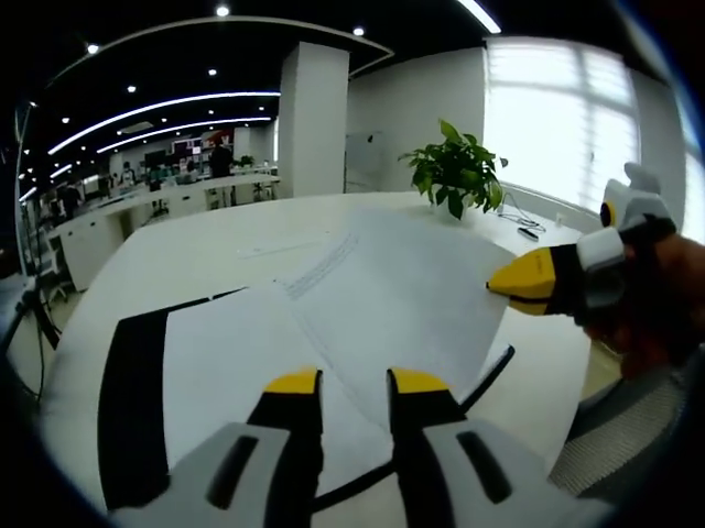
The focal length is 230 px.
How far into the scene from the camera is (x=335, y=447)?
0.444 ft

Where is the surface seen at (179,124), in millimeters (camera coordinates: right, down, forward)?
(-4597, -3645, 3902)

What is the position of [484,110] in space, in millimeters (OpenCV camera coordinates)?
(1359, -1620, 1765)

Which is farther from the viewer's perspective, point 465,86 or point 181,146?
point 181,146

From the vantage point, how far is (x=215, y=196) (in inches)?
149.53

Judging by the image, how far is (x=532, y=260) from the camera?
0.113 metres

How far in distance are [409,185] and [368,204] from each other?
2.066 metres

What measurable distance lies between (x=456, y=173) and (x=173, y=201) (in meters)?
2.254

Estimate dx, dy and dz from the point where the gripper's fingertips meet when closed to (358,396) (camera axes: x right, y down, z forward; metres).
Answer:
(0.000, 0.058, 0.065)

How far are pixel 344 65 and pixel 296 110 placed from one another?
3.183ft

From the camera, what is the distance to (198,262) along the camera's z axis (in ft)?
1.368

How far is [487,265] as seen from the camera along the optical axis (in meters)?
0.148

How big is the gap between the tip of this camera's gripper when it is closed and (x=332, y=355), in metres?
0.117

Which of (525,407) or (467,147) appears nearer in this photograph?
(525,407)

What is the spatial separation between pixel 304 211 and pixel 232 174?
4151mm

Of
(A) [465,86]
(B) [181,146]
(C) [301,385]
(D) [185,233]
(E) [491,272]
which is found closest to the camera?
(C) [301,385]

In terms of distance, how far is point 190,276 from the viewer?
0.361 m

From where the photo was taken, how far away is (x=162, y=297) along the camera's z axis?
0.293 meters

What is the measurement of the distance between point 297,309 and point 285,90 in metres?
3.181

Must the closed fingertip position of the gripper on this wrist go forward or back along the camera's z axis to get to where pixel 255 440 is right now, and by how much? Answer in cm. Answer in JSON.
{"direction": "back", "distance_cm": 6.6}

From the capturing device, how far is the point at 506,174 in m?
1.845

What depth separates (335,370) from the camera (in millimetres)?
207

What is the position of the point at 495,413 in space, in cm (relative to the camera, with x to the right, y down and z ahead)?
(13.4, 14.3, 15.8)

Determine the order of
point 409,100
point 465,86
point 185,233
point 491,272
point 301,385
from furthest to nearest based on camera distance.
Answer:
1. point 409,100
2. point 465,86
3. point 185,233
4. point 491,272
5. point 301,385

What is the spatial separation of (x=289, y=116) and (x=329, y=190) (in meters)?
1.145

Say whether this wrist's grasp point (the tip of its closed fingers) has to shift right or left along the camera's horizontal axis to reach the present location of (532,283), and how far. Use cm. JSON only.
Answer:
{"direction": "right", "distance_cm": 10.0}

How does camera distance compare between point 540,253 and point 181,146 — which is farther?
point 181,146
